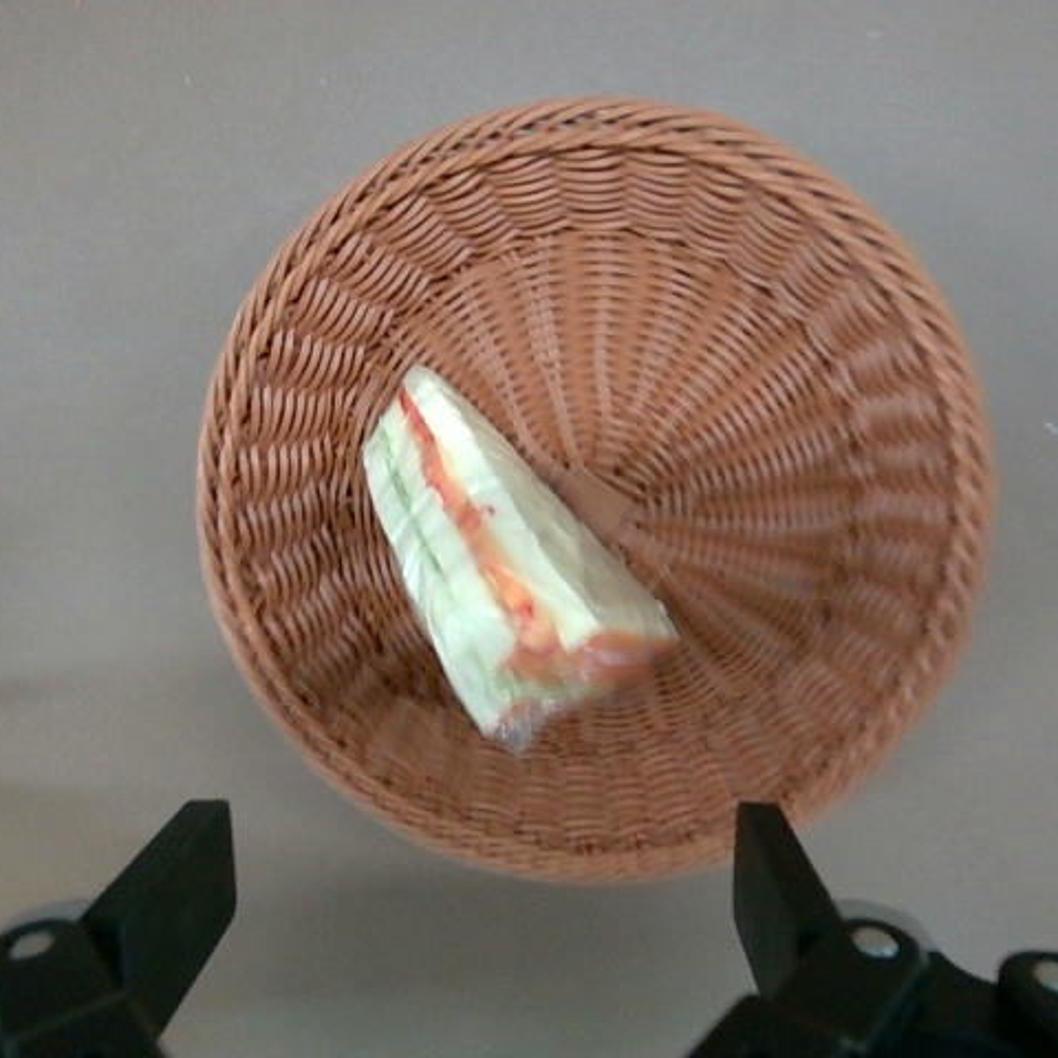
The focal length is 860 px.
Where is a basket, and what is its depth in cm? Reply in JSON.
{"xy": [836, 289], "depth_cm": 31.2}
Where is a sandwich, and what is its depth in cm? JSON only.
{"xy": [508, 563], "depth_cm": 26.7}
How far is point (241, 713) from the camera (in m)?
0.401
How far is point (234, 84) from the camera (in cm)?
33.8
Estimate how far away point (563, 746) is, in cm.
37.9
